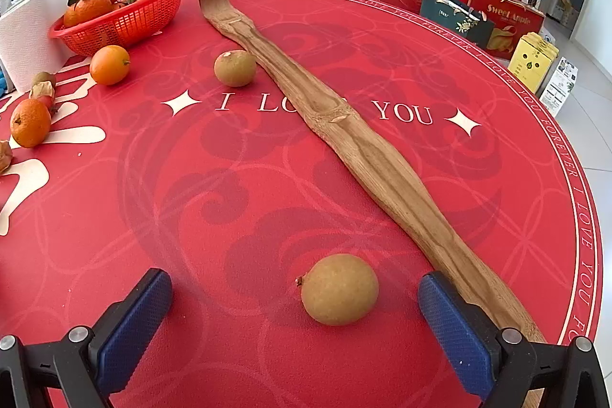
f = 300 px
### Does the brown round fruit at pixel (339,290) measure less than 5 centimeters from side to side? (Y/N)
Y

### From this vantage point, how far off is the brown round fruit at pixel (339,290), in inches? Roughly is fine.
Approximately 4 inches

